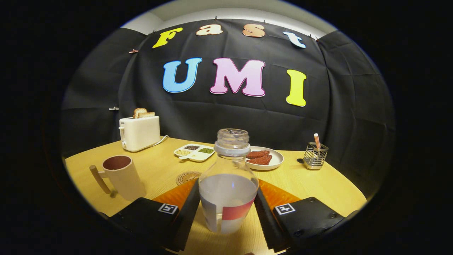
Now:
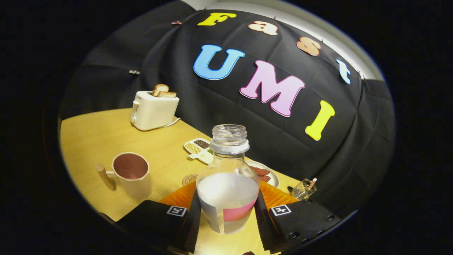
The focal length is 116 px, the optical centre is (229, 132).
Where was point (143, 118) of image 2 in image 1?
[131, 139]
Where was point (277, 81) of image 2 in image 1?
[239, 70]
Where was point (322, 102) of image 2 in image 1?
[288, 71]
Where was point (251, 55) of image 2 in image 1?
[207, 57]
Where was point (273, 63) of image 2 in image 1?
[229, 56]
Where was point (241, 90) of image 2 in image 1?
[211, 89]
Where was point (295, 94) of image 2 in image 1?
[260, 73]
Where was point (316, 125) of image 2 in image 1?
[294, 92]
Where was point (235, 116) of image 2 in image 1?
[217, 115]
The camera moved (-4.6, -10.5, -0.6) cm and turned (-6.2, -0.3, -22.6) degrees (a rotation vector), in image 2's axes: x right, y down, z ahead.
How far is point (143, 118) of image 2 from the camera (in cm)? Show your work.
Match in image 1: (131, 139)
Lens distortion: too large to triangulate
Depth by eye ≈ 35.7 cm
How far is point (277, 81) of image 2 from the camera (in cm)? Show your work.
Match in image 1: (239, 70)
Lens distortion: too large to triangulate
Depth by eye ≈ 57.9 cm
